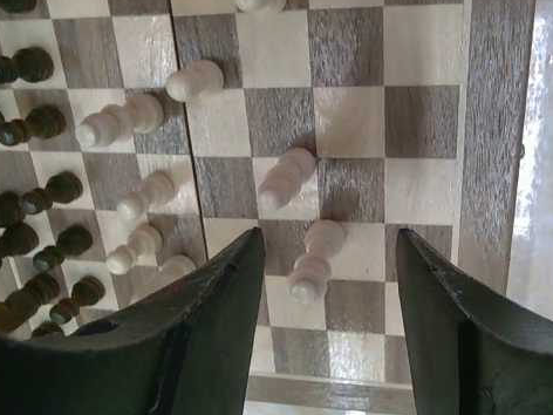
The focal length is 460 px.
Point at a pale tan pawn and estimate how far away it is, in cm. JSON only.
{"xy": [325, 237], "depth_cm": 20.0}
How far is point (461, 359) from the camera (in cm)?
7.4
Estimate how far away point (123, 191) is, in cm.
22.5
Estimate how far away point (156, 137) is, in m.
0.211
